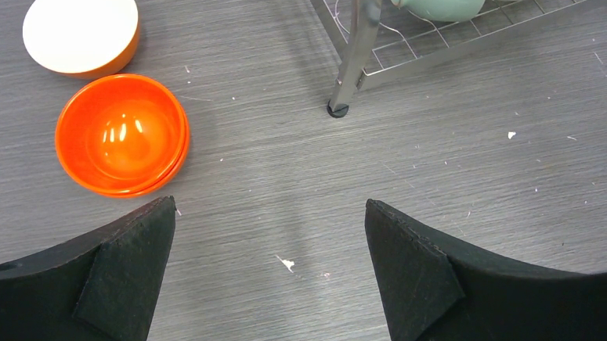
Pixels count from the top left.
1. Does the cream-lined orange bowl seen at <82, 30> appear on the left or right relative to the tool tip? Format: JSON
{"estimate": "left"}
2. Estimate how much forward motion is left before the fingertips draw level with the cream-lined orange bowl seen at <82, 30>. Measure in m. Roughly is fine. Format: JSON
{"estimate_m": 0.25}
